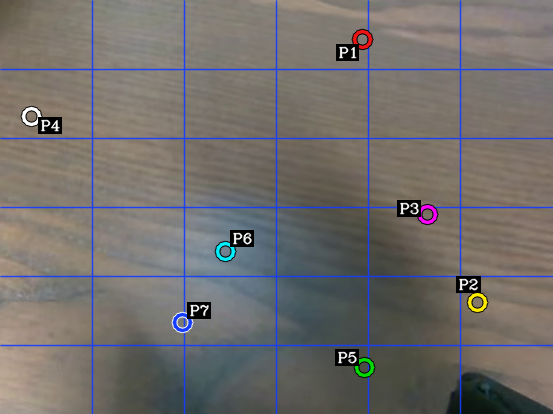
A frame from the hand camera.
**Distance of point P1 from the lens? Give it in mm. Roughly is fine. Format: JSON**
{"value_mm": 285}

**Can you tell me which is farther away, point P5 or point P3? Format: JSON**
{"value": "point P3"}

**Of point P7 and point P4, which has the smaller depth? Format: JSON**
{"value": "point P7"}

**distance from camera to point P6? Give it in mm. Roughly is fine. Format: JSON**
{"value_mm": 202}

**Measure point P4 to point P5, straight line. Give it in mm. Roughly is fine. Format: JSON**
{"value_mm": 176}

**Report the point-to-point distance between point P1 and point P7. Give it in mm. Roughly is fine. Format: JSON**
{"value_mm": 187}

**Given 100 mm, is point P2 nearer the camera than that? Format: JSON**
{"value": false}

